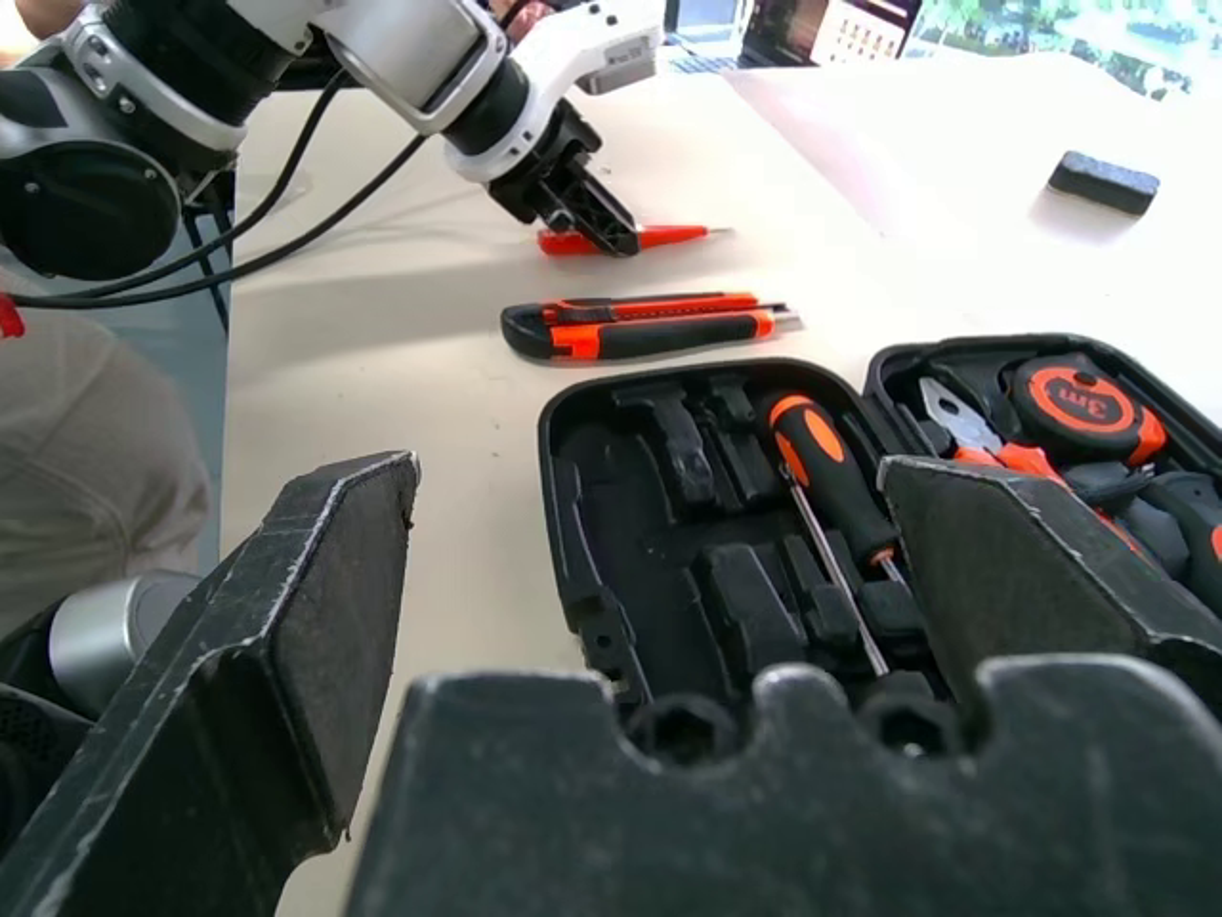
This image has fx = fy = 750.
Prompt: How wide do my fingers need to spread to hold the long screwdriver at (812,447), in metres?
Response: 0.021 metres

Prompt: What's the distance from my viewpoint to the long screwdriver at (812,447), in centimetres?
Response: 29.9 centimetres

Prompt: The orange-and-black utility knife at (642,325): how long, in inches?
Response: 6.1 inches

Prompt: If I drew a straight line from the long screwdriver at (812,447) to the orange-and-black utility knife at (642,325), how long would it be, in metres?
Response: 0.115 metres

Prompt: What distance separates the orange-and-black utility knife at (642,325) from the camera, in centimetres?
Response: 37.2 centimetres

